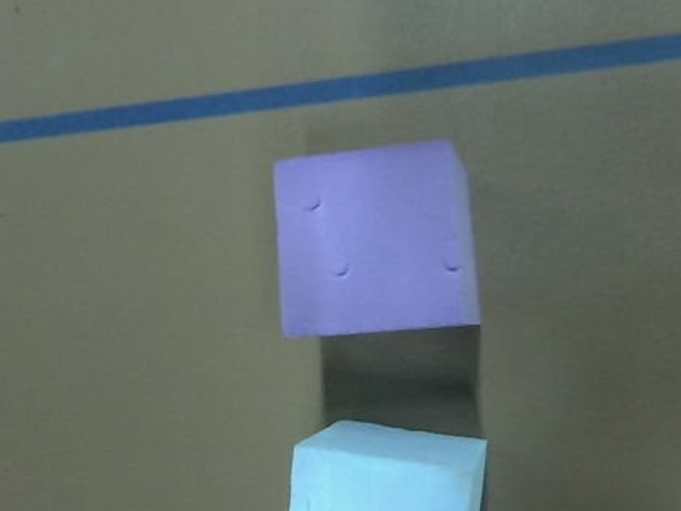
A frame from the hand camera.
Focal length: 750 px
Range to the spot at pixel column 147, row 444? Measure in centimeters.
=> Roughly 32.5 cm from the viewpoint.
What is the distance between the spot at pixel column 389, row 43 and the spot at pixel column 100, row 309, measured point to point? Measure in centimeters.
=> Around 16.9 cm.
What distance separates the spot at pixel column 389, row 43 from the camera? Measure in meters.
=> Depth: 0.312 m.
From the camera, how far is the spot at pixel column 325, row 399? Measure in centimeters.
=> Depth: 30.7 cm.
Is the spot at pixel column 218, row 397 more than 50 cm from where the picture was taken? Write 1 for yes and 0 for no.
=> 0
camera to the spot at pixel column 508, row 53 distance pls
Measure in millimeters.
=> I'd estimate 300 mm.
